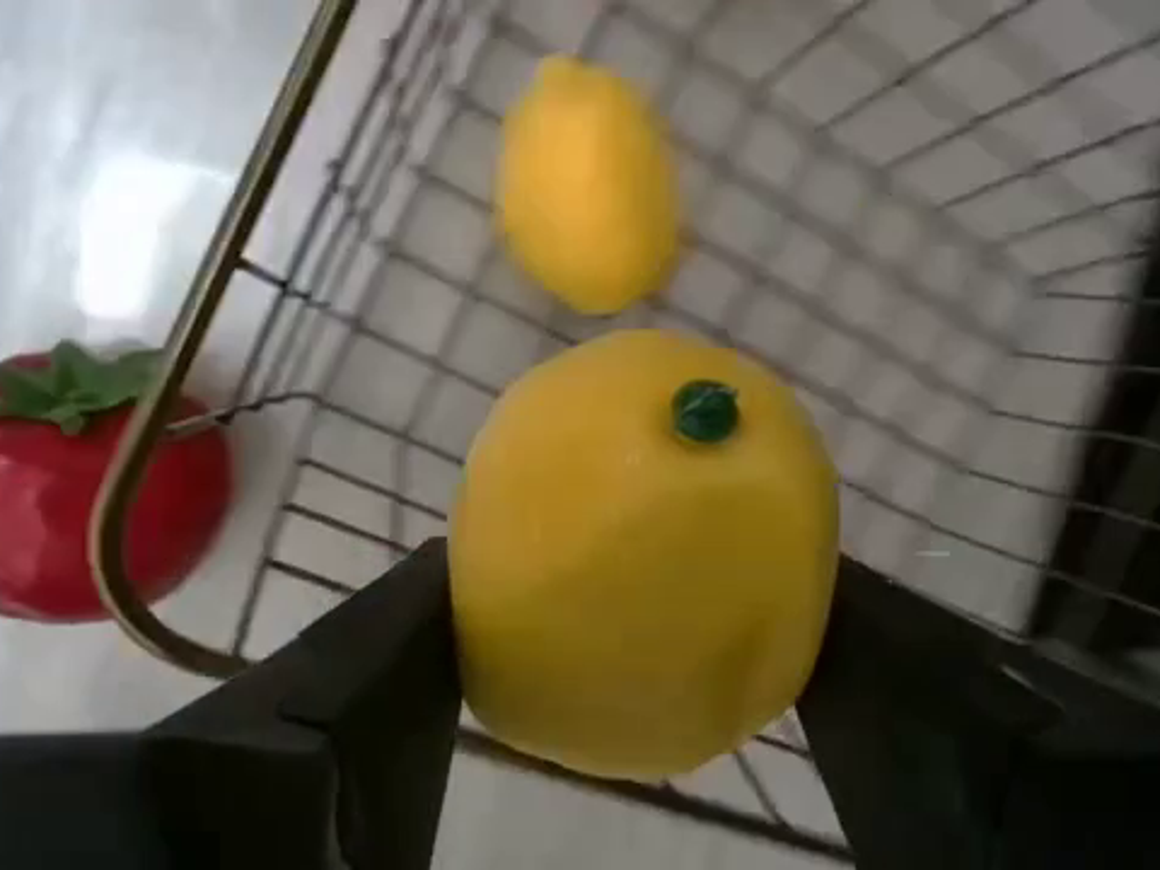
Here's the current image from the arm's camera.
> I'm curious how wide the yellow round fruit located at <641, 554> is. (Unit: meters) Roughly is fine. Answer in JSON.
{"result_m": 0.04}
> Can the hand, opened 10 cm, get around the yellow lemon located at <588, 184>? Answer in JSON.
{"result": true}
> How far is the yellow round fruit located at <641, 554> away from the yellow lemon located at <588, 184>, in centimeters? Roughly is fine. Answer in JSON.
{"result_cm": 14}
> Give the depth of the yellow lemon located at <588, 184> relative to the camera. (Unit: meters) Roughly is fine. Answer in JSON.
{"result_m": 0.20}
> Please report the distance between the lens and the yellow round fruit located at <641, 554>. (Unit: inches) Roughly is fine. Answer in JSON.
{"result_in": 3}
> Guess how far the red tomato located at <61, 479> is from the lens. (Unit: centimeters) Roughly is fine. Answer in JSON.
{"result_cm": 17}
